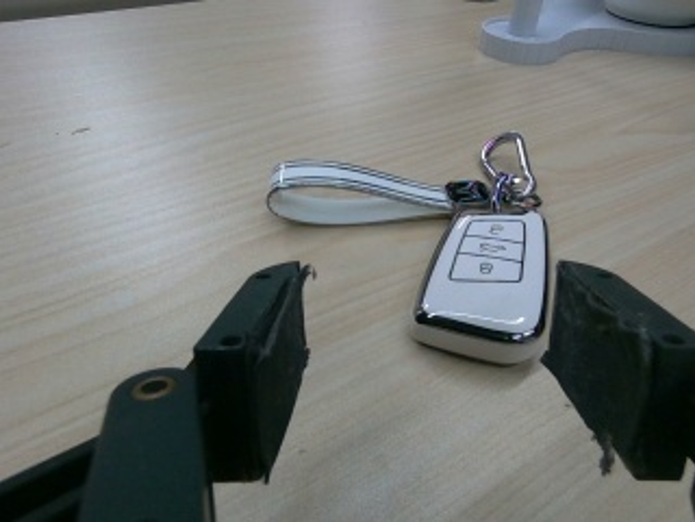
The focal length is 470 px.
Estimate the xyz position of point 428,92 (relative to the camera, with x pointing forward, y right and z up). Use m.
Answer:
(0.288, 0.051, 0.104)

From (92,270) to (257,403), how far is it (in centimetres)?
13.2

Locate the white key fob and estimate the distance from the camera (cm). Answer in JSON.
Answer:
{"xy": [485, 286], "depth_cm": 14.5}

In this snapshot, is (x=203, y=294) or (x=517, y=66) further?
(x=517, y=66)

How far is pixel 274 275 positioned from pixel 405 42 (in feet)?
1.02

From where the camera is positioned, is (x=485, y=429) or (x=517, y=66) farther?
(x=517, y=66)

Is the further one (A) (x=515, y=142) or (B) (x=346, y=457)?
(A) (x=515, y=142)

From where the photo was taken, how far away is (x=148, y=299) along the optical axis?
0.17m

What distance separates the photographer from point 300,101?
27.8cm

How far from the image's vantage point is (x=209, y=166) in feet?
0.74

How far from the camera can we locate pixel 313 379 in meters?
0.14

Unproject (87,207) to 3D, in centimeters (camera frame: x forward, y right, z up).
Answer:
(20.3, -10.6, 2.2)

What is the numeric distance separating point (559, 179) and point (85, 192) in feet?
0.70

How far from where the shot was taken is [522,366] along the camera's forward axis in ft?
0.47

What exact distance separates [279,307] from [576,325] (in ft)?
0.18

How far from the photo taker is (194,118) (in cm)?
26.0

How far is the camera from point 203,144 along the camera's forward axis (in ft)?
0.79

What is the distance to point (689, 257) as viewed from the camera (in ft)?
0.58
